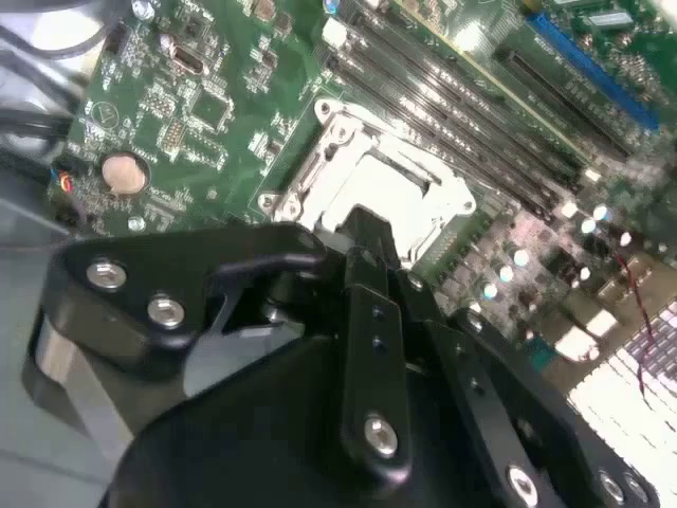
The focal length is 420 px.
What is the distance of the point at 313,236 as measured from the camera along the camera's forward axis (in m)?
0.119

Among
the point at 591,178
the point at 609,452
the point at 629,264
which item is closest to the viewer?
the point at 609,452

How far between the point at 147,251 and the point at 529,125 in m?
0.204

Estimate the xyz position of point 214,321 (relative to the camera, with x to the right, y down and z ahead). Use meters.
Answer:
(-0.028, 0.016, 0.094)

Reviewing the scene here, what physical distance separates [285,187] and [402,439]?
173mm

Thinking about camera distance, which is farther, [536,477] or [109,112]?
[109,112]

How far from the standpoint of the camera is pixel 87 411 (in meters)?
0.069

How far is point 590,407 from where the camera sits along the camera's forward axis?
10.29 inches

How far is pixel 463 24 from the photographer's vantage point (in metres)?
0.193

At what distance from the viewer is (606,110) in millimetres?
217

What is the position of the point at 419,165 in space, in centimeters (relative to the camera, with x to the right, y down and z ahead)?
(4.3, -4.5, 22.0)

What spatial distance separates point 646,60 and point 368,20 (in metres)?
0.113

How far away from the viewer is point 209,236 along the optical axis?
9.5 cm

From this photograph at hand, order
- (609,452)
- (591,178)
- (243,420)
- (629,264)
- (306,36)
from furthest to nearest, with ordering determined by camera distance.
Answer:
(629,264) > (591,178) > (306,36) > (609,452) > (243,420)

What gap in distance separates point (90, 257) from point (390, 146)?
0.167m

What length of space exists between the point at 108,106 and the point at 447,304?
215 millimetres

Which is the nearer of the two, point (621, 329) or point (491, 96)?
point (491, 96)

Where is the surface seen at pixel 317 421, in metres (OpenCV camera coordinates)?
(-0.003, 0.028, 0.069)

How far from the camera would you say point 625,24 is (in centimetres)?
14.9

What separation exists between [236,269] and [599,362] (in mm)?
246

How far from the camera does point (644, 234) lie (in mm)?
251

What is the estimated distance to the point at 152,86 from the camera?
0.636 feet

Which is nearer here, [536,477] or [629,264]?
[536,477]
